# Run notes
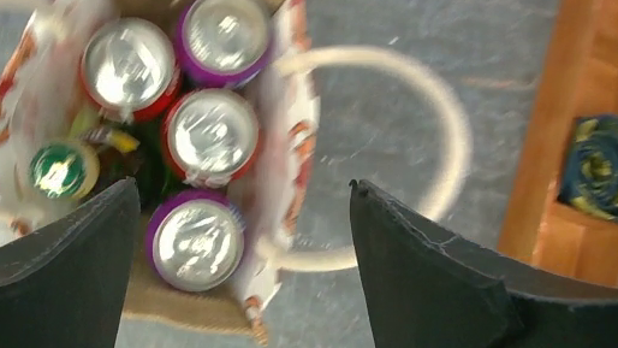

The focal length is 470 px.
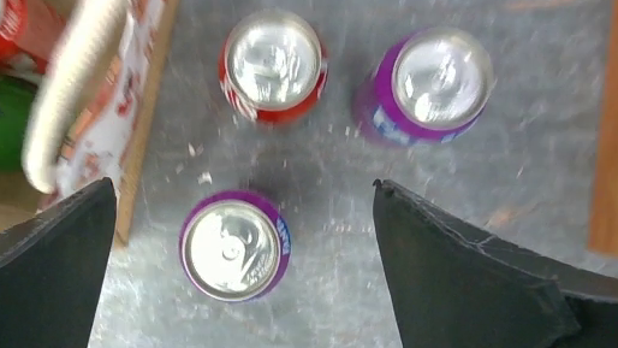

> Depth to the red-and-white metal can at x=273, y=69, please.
approximately 263 millimetres
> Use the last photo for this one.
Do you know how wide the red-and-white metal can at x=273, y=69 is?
approximately 60 millimetres
